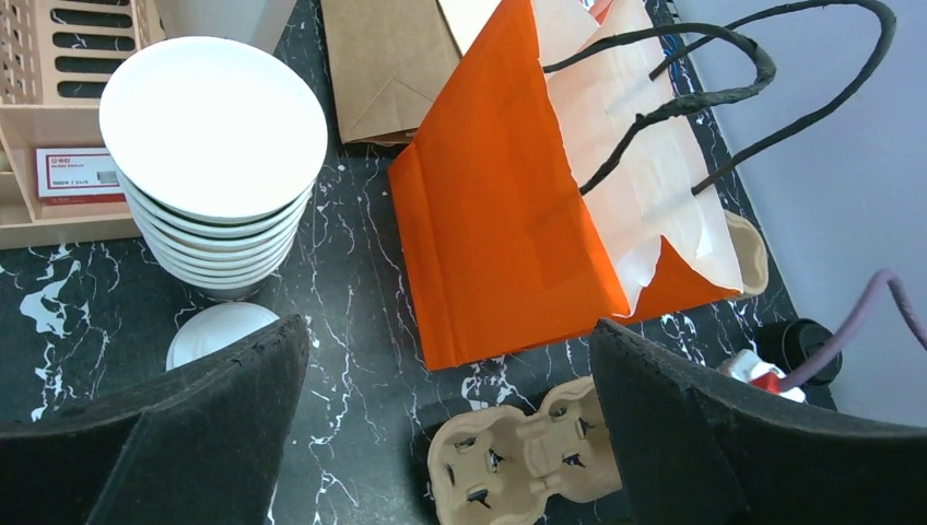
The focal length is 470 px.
Prompt: What vertical direction in the picture is the orange paper bag at [536, 257] from the white round lid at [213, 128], up or down?
Response: Down

Prompt: which way should the gripper go, right or left, to give the white round lid more room?
Response: Right

Prompt: Which way in the frame, right or left, does the orange paper bag at [536, 257] need to be nudged to align with the gripper?
Response: Left

Prompt: If the gripper moves 5 centimetres straight forward, do its fingertips overshoot the position level with the white round lid? Yes or no?
Response: No

